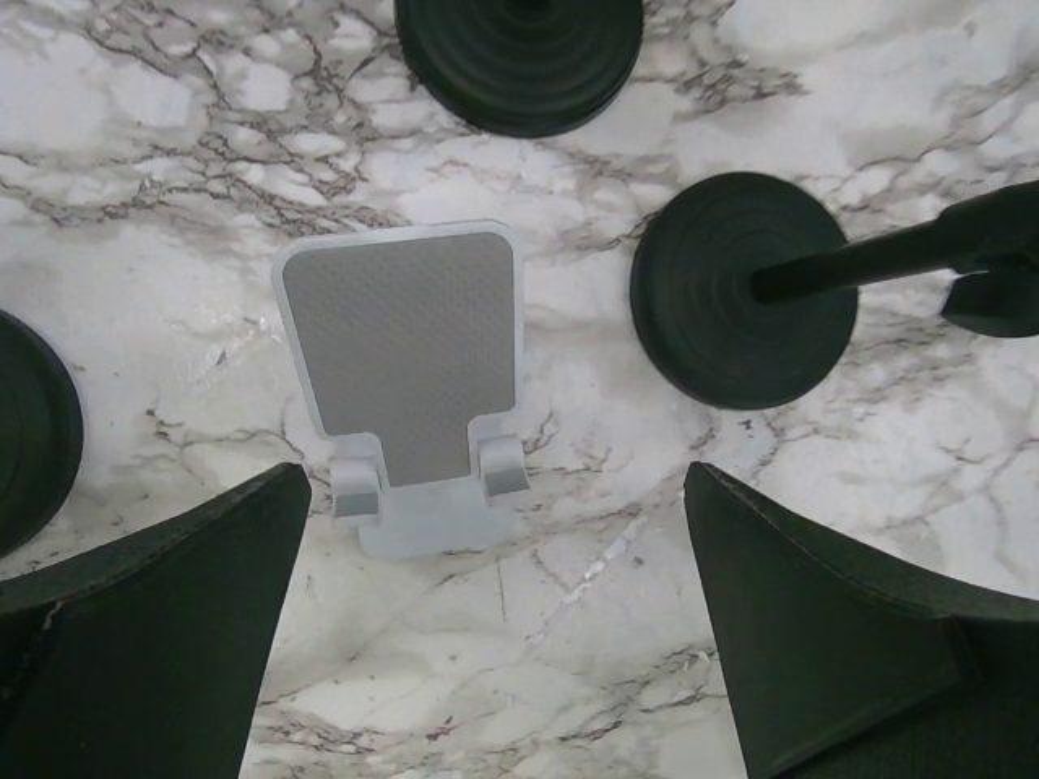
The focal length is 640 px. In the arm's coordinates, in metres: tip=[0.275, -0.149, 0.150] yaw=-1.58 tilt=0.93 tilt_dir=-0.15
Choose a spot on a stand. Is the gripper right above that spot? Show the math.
Stand: pixel (528, 68)
Going straight down, the gripper lands at: (467, 462)
Gap right in the picture ≈ 0.030 m
Gap up in the picture ≈ 0.166 m
Picture right, in the arm's axes = (cos(yaw), sin(yaw)) = (cos(-1.58), sin(-1.58)) = (-0.009, -1.000)
Picture up, in the arm's axes = (-sin(yaw), cos(yaw)) = (1.000, -0.009)
Move = gap right × picture right + gap up × picture up = 0.030 × (-0.009, -1.000) + 0.166 × (1.000, -0.009) = (0.166, -0.031) m
New position = tip + move = (0.275, -0.149) + (0.166, -0.031) = (0.441, -0.180) m
Distance to move = √(0.166² + (-0.031)²) = 0.169 m
Lined up (within 0.02 m)? 0.169 ≥ 0.02, so no
